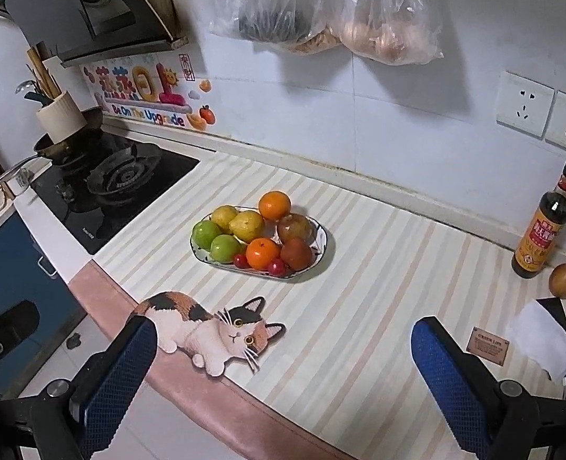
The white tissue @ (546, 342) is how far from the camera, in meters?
0.391 m
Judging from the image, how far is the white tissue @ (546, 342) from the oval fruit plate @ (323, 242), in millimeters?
458 mm
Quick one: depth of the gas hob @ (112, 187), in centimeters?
85.1 cm
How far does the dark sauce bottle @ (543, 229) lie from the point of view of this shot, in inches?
16.3 in
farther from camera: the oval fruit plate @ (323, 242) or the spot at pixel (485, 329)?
the oval fruit plate @ (323, 242)
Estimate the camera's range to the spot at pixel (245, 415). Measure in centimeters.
42.4 cm
